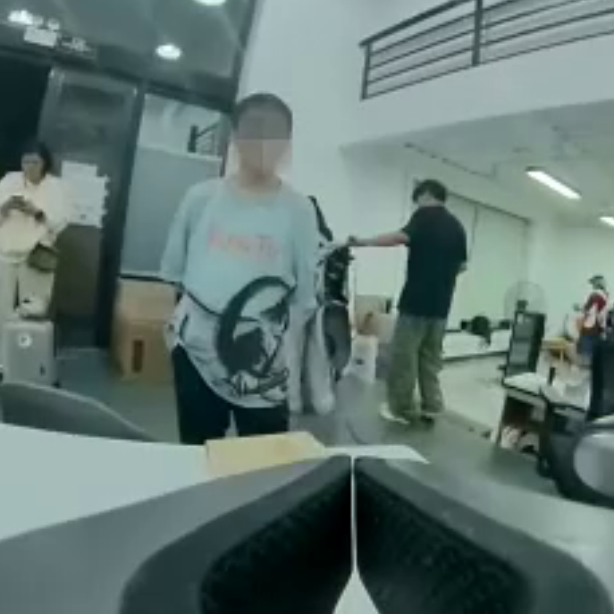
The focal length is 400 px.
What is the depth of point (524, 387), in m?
2.554
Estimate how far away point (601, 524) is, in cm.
6.6
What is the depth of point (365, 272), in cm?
452.7
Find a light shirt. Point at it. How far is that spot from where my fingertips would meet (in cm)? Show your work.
Where the fingertips would meet: pixel (372, 454), depth ≈ 11.0 cm
Light shirt: pixel (239, 296), depth ≈ 114.8 cm
Forward = object depth - fingertip depth = 114.8 - 11.0 = 103.8 cm
Right of the fingertips ≈ -31.1 cm
Down from the fingertips ≈ 2.8 cm
Total distance = √(forward² + right² + down²) = √(103.8² + (-31.1)² + 2.8²) = 108.4 cm
